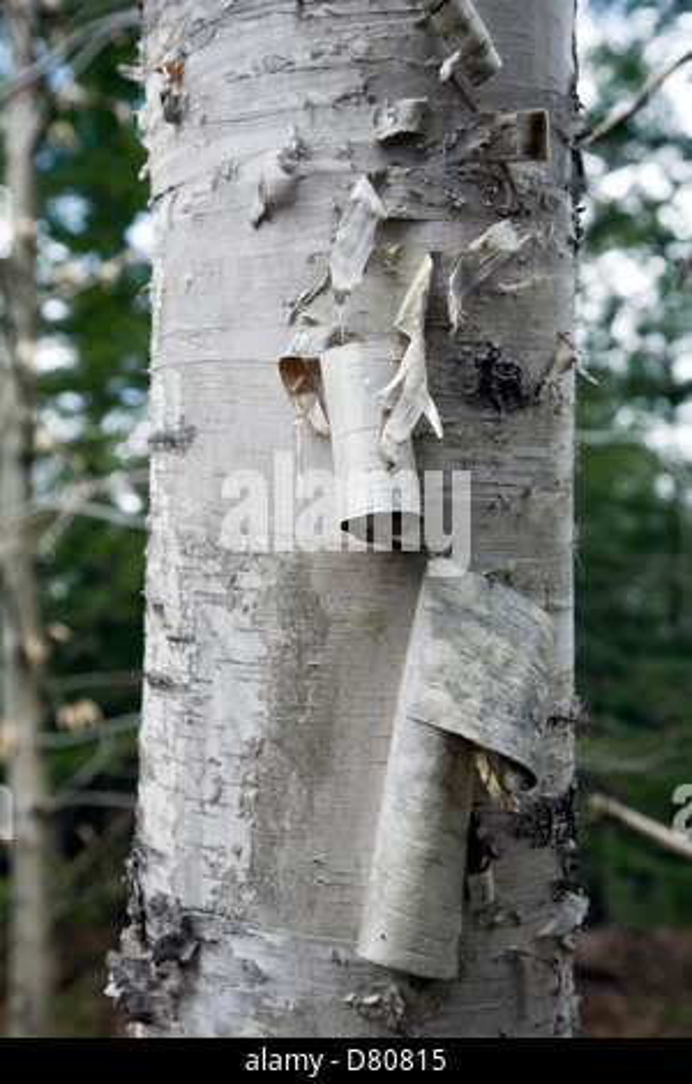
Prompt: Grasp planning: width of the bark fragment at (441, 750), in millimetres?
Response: Best guess: 83 millimetres.

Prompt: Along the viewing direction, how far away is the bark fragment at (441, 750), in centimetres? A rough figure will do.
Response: 82 centimetres or so.

